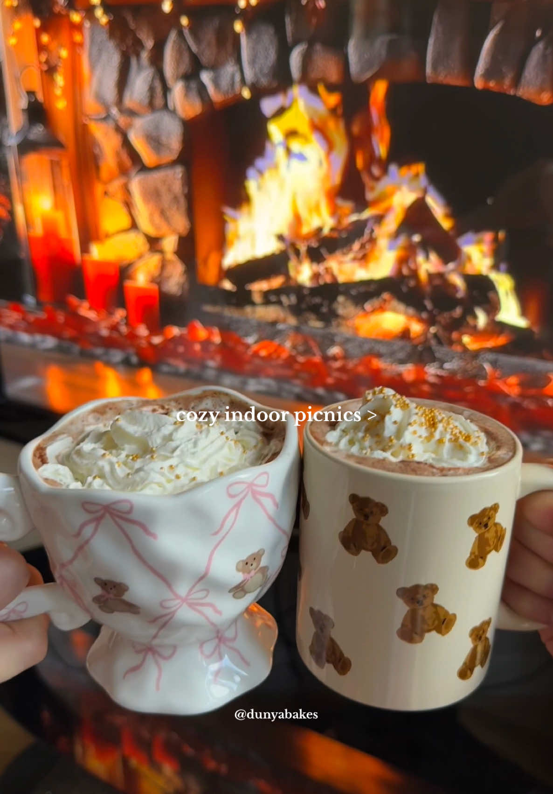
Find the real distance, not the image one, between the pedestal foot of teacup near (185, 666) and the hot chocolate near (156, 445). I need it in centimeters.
8.6
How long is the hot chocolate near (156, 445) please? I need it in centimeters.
9.0
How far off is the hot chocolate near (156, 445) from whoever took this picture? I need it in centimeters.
31.4
